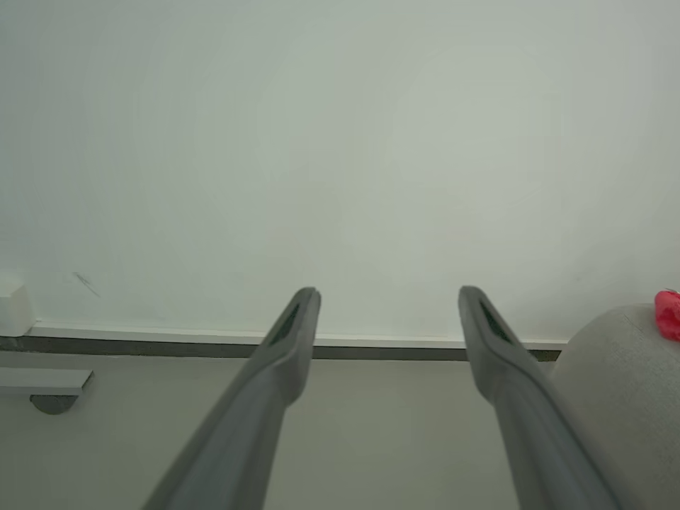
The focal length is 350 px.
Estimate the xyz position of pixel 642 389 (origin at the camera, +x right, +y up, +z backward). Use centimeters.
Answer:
(42.2, -18.7, -41.8)

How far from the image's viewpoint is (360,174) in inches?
24.19

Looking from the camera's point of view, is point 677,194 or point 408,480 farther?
point 677,194

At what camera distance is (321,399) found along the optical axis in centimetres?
70.3

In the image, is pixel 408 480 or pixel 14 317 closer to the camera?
pixel 408 480

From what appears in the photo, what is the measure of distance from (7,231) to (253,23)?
1.766 feet

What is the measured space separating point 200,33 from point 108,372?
633 millimetres

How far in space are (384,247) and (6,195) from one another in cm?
63.9

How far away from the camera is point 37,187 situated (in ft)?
1.96

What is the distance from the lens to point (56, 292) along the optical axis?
2.233 ft

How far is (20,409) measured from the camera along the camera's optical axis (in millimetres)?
616

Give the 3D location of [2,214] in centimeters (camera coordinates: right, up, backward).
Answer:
(-55.8, 6.7, -61.2)

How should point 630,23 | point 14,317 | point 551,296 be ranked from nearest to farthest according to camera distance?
point 630,23 → point 14,317 → point 551,296

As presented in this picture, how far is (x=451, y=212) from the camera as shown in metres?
0.66

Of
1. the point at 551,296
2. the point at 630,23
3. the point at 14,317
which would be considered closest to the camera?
the point at 630,23

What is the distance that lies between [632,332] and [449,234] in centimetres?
34.7

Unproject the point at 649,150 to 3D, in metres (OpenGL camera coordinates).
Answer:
(0.613, 0.211, -0.612)

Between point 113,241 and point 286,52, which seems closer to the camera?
point 286,52

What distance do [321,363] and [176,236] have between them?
0.40 metres

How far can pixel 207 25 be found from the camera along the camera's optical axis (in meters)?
0.51

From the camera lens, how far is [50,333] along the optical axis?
699mm

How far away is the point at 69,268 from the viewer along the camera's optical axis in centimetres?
66.1

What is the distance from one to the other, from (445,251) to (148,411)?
63.4 cm
